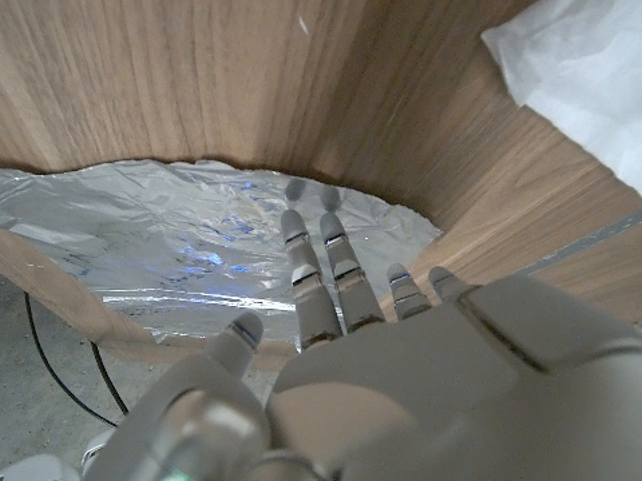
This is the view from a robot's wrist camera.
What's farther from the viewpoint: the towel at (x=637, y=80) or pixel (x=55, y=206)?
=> Pixel (x=55, y=206) sits farther back.
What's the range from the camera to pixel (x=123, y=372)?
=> 69.2 cm.
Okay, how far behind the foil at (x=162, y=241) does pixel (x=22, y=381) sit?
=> By about 40.5 cm.
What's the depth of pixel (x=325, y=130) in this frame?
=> 15.1 cm.
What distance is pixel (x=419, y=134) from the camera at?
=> Depth: 15.3 cm.
